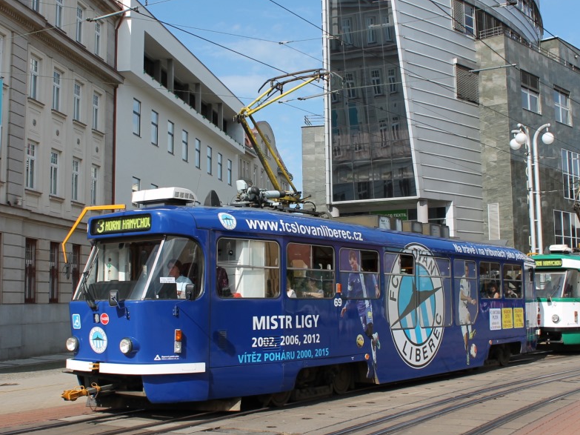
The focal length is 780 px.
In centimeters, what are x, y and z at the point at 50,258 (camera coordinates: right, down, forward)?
(-779, 132, 2538)

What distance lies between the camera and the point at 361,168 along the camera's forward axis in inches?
1703

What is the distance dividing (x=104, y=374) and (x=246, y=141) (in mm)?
38217

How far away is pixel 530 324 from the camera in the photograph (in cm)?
1838

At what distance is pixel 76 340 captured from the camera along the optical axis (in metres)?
10.1

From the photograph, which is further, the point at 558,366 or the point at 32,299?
the point at 32,299

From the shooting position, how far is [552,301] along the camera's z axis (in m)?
21.0

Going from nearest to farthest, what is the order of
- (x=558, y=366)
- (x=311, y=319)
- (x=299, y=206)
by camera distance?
1. (x=311, y=319)
2. (x=299, y=206)
3. (x=558, y=366)

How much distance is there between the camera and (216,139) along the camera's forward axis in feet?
141

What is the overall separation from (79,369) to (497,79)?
39.8 m

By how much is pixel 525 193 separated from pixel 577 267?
83.7ft

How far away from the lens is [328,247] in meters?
11.7

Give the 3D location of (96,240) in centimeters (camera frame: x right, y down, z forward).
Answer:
(-262, 31, 1058)

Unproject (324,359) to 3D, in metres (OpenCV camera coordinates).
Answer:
(0.50, 2.08, 11.51)

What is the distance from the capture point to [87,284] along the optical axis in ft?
34.2

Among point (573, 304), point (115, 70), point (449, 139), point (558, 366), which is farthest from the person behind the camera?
point (449, 139)

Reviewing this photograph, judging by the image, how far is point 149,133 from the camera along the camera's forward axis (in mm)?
33144

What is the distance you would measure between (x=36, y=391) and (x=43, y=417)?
387cm

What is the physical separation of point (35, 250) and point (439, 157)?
24.9m

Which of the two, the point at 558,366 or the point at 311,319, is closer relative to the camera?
the point at 311,319

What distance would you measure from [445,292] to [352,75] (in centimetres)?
2859

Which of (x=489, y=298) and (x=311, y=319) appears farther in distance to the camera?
(x=489, y=298)

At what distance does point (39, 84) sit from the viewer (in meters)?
25.0
